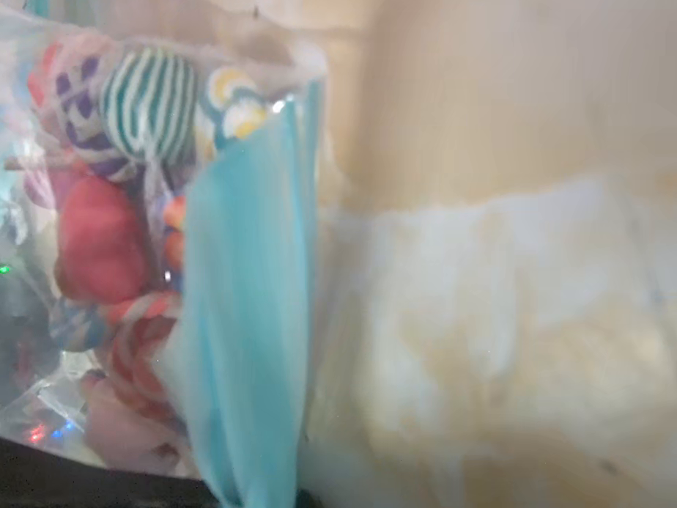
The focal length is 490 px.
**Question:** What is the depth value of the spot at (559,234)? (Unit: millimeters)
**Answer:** 49 mm

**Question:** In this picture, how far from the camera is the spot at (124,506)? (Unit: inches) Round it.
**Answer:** 3 in

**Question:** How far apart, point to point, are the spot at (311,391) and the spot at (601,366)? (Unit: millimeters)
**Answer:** 49 mm

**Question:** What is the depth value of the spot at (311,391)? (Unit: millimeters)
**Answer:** 86 mm

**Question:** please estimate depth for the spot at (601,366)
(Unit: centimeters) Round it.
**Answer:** 5 cm

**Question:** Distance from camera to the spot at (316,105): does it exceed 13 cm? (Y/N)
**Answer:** N

